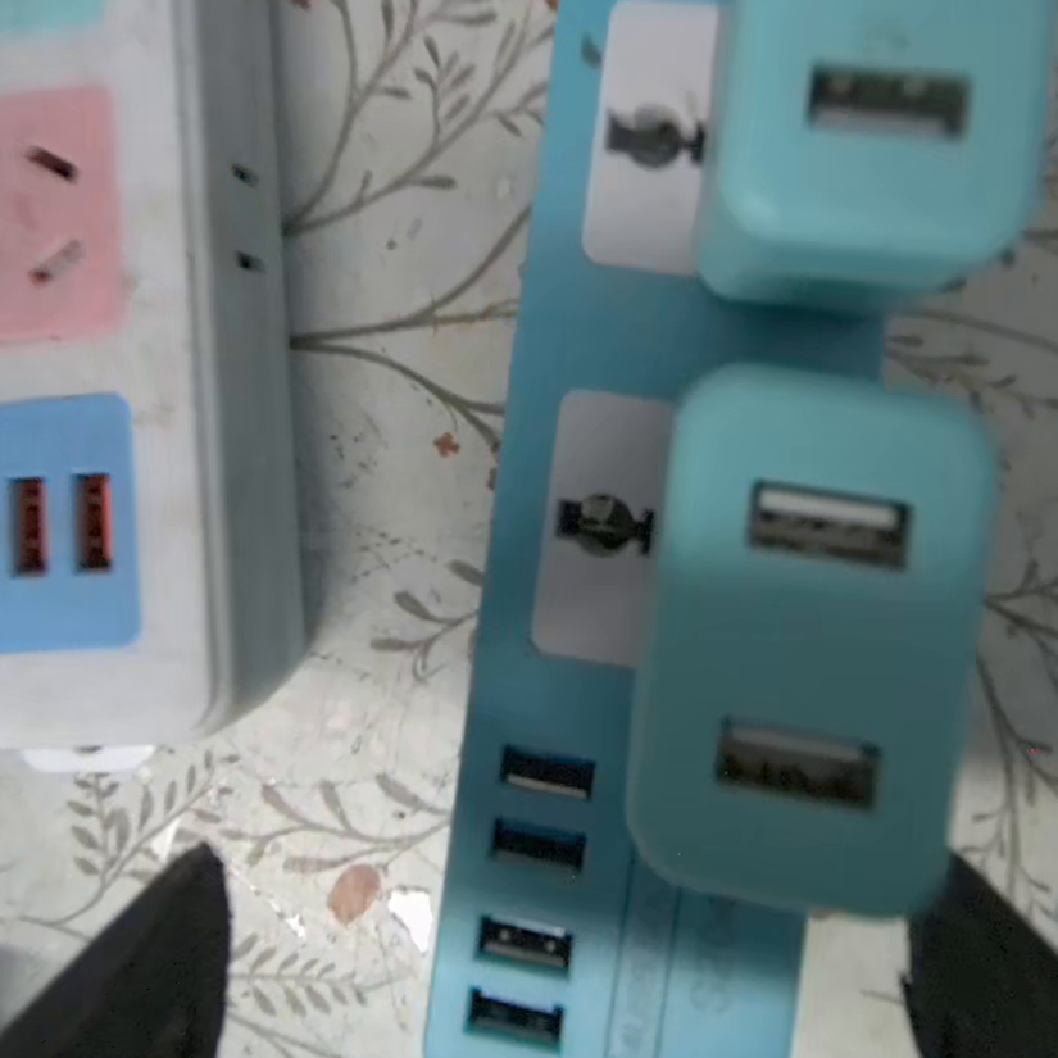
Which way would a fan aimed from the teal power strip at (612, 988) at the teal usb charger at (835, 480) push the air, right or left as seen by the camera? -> right
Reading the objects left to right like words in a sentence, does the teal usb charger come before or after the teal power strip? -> after
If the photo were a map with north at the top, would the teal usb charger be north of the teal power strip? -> yes
